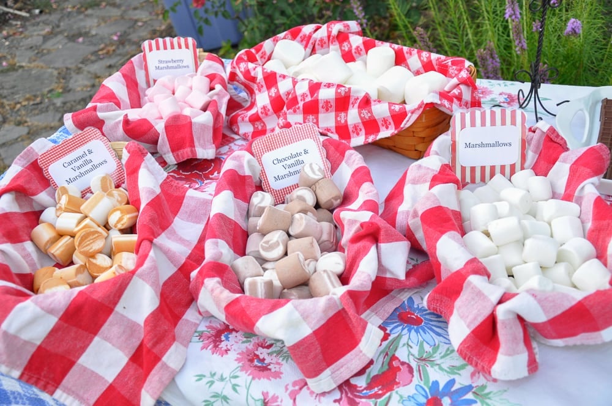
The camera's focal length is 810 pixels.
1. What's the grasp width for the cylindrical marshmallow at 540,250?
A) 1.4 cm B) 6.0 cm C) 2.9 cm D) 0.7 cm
C)
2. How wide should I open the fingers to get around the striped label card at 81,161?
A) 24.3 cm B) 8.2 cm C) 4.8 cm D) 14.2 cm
B)
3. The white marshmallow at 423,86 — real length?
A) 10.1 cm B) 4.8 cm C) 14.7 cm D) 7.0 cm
B)
